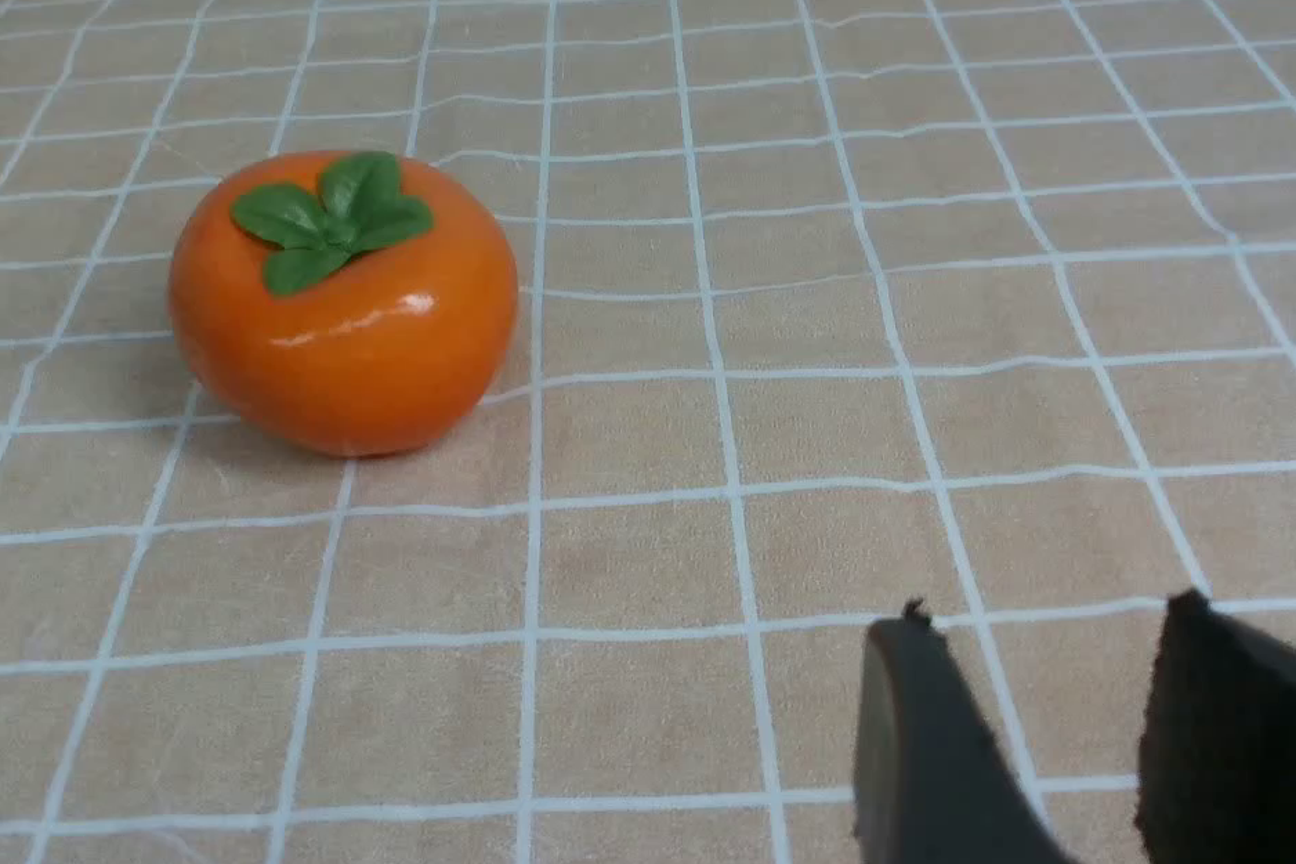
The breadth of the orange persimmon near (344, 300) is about 8.4 centimeters.
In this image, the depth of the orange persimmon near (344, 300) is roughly 29.1 centimeters.
